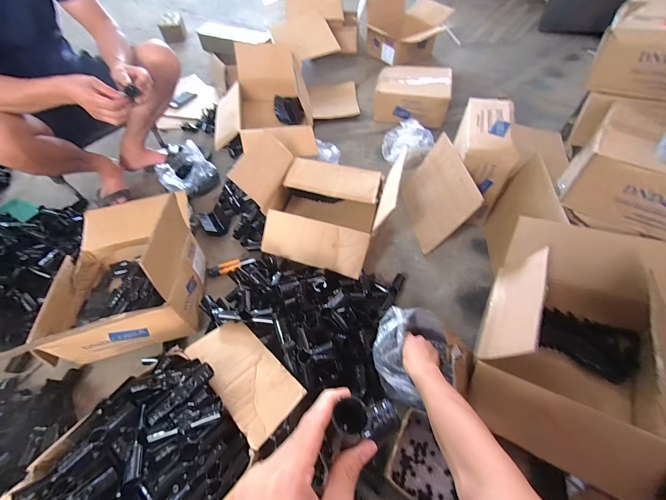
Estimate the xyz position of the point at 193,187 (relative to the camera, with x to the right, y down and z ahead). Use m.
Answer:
(-0.526, -0.237, 1.068)

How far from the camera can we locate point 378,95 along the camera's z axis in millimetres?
1381

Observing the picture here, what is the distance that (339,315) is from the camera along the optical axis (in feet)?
2.29

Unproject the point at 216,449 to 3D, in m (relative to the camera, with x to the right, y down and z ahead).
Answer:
(-0.209, 0.359, 0.509)

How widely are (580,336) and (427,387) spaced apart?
46.4 centimetres

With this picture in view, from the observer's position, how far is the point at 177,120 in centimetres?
138.6

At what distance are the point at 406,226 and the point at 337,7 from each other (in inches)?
56.38

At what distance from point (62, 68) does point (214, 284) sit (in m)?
0.88

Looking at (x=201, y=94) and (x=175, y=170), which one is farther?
(x=201, y=94)

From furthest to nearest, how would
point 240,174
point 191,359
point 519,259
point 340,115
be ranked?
point 340,115
point 240,174
point 519,259
point 191,359

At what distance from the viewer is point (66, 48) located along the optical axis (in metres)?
0.97

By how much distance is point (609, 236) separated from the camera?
0.69 m

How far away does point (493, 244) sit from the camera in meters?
0.98

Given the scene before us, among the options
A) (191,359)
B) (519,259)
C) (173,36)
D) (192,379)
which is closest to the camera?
(192,379)

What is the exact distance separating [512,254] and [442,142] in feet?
1.40

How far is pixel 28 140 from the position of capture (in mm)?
758

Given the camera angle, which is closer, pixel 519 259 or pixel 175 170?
pixel 519 259

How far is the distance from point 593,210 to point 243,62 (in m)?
1.33

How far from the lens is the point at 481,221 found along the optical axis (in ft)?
3.29

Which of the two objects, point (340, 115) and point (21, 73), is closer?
point (21, 73)

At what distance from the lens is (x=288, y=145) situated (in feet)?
3.49

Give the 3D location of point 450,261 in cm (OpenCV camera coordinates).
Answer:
(38.0, 3.6, 91.9)

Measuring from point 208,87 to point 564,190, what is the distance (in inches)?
68.48
